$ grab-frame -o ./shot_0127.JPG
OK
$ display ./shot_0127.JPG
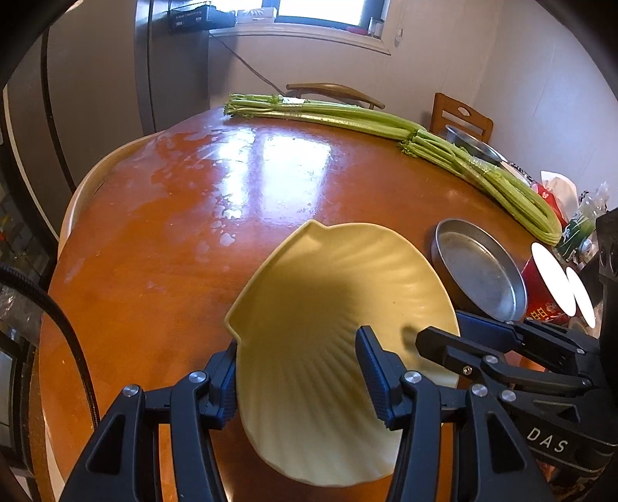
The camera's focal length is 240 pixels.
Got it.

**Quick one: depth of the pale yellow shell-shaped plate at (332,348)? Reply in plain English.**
Looks like 12.7 cm.

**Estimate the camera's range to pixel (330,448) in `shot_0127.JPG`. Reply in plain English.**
It's roughly 8.6 cm from the lens.

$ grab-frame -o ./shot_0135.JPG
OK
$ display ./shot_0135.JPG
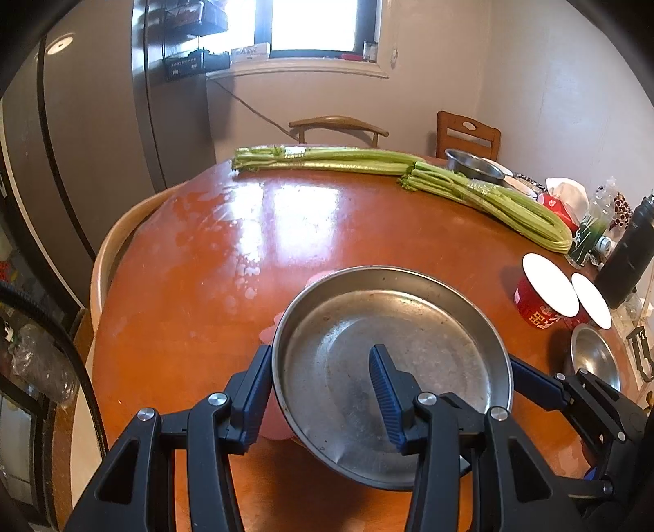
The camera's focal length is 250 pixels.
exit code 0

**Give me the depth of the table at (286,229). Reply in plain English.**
Around 33.4 cm.

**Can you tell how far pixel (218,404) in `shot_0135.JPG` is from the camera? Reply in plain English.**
Roughly 7.3 cm.

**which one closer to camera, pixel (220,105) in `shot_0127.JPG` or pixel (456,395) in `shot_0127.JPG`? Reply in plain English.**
It looks like pixel (456,395) in `shot_0127.JPG` is nearer.

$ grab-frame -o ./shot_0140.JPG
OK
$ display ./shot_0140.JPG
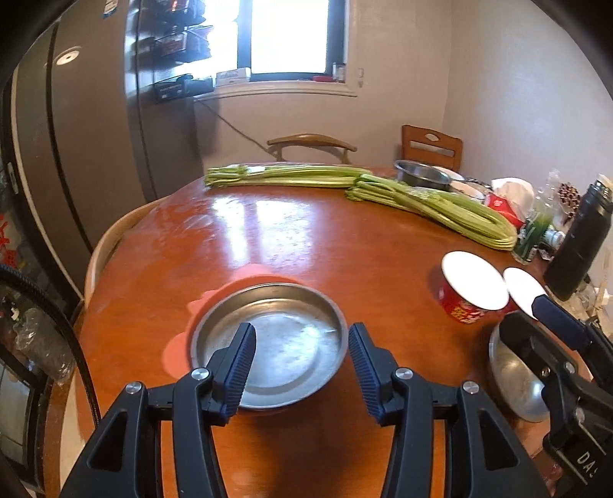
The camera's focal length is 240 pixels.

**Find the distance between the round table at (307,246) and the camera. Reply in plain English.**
36.8 cm or so.

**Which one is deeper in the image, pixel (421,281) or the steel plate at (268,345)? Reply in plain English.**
Pixel (421,281), it's more distant.

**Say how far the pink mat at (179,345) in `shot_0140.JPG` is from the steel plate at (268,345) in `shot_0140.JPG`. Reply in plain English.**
About 8.4 cm.

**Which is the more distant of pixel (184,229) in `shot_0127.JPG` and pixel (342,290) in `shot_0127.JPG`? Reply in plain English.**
Pixel (184,229) in `shot_0127.JPG` lies farther out.

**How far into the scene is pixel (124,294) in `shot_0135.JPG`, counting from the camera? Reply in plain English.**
23.8 cm or so.

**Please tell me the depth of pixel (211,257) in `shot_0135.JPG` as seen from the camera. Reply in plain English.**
Around 29.0 cm.

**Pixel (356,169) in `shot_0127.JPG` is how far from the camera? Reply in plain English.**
Its depth is about 29.9 cm.

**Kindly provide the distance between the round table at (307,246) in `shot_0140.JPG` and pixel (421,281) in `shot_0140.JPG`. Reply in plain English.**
I'd say 18.4 cm.

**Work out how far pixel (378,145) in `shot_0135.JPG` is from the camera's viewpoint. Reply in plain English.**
121.2 cm, roughly.

